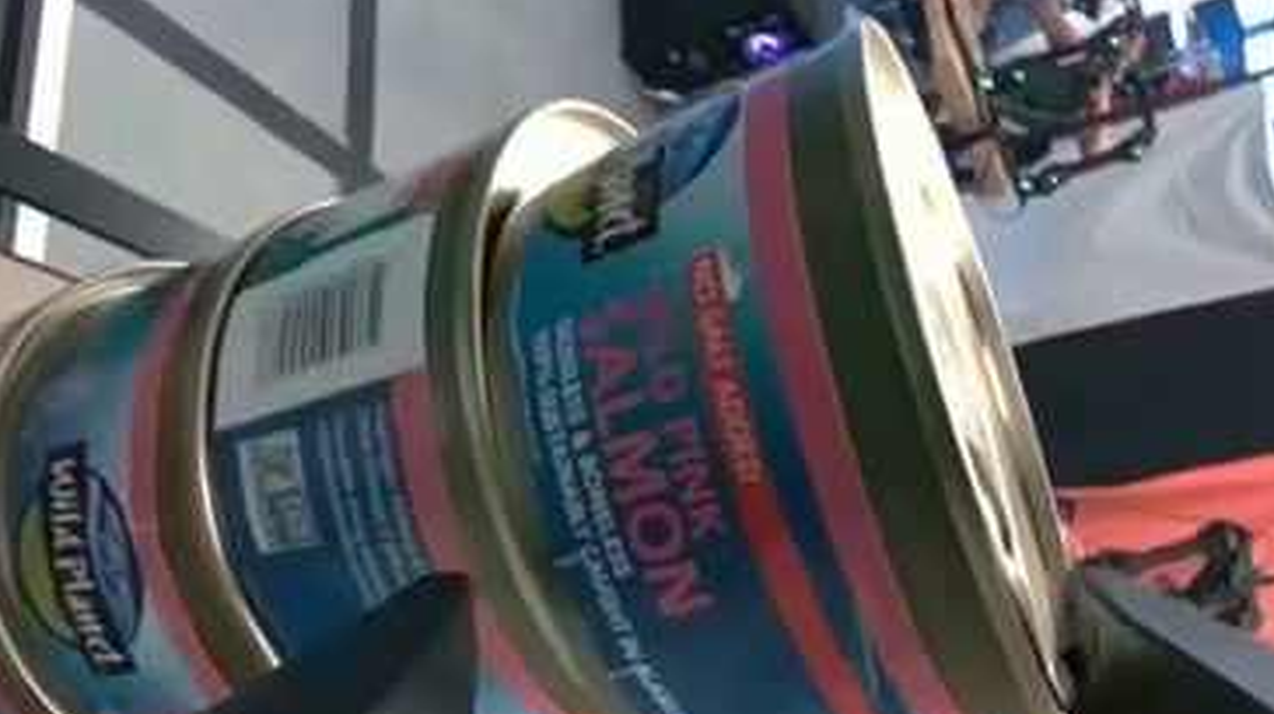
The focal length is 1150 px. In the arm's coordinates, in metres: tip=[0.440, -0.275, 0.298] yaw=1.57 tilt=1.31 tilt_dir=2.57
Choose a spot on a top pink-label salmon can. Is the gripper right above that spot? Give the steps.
Top pink-label salmon can: pixel (729, 446)
Going straight down, the gripper lands at: (794, 630)
Error right in the image ~ -0.014 m
Error up in the image ~ 0.013 m
Image right, in the arm's axes = (cos(yaw), sin(yaw)) = (cos(1.57), sin(1.57)) = (0.001, 1.000)
Image up, in the arm's axes = (-sin(yaw), cos(yaw)) = (-1.000, 0.001)
Move = error right * image right + error up * image up = -0.014 * (0.001, 1.000) + 0.013 * (-1.000, 0.001) = (-0.013, -0.014) m
New position = tip + move = (0.440, -0.275) + (-0.013, -0.014) = (0.427, -0.289) m
Distance to move = sqrt((-0.013)**2 + (-0.014)**2) = 0.019 m
Lined up (within 0.02 m)? 0.019 < 0.02, so yes
